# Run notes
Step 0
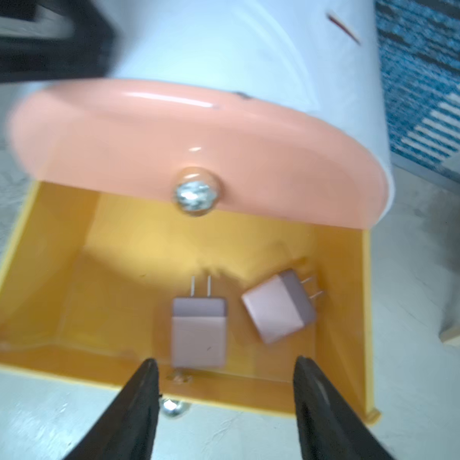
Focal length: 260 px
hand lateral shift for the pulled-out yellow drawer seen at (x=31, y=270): left 13 cm
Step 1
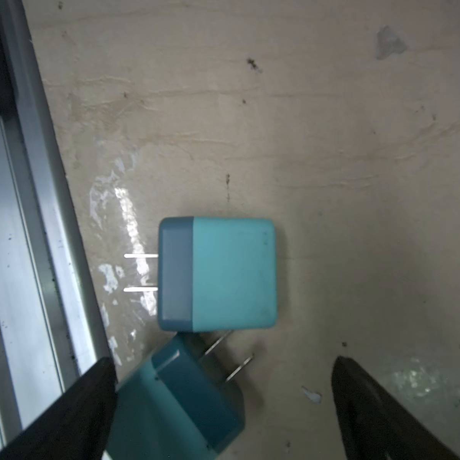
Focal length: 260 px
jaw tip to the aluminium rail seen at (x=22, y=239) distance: 11 cm
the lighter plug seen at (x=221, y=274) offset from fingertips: left 0 cm, up 3 cm and forward 2 cm
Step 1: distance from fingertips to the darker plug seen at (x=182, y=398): 2 cm
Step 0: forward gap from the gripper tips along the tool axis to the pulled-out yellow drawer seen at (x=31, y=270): 7 cm
